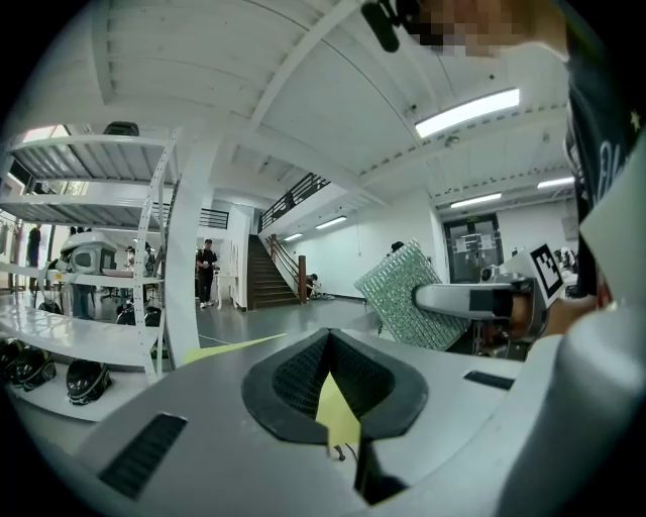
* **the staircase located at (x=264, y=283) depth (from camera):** 390.6 cm
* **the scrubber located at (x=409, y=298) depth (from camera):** 14.1 cm
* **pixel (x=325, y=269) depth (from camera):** 489.8 cm
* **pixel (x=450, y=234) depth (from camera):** 461.4 cm
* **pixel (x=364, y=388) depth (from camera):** 6.8 cm
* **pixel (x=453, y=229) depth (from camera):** 453.5 cm
